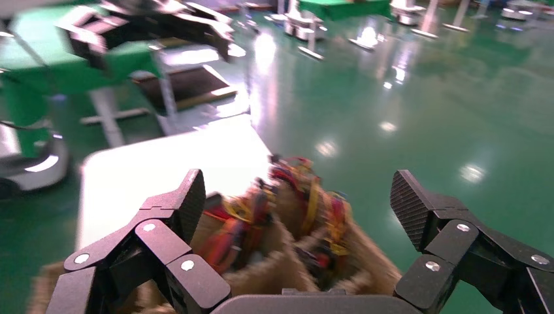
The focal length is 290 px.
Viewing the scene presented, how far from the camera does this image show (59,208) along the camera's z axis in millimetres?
1559

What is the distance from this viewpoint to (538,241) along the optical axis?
145.4cm

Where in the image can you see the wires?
[311,210]

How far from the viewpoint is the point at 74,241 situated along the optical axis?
1.399 metres

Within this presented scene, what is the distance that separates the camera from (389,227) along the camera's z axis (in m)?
1.514

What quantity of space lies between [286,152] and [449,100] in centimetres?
181.7

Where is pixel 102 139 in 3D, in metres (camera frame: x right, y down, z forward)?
(-1.306, -0.157, 2.093)

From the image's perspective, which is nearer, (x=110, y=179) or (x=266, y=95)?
(x=110, y=179)

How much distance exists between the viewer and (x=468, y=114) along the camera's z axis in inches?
98.53

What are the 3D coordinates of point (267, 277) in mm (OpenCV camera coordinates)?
(-16, 161, 393)

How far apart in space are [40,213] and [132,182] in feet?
3.629

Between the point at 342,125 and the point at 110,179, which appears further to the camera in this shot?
the point at 342,125

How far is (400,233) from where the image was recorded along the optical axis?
58.40 inches

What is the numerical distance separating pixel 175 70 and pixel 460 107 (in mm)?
2474

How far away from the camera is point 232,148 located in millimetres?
1009

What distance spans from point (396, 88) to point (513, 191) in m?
1.512

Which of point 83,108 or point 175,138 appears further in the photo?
point 83,108

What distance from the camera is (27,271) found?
4.168 ft
